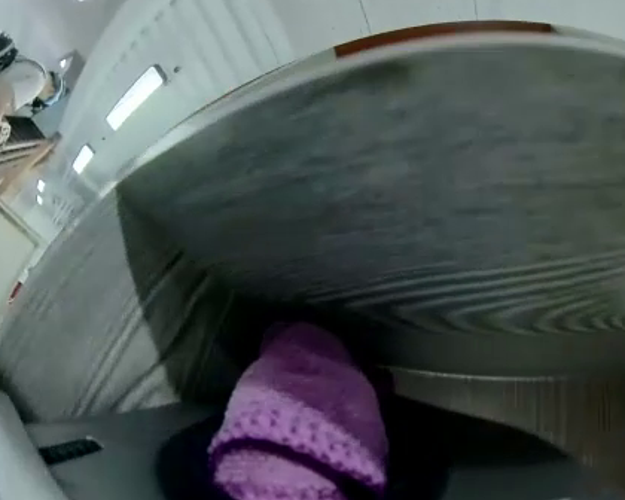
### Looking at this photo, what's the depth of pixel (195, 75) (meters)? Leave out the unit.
1.581

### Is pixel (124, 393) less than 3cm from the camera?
No

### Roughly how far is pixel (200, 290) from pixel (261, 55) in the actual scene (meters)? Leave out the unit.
2.025

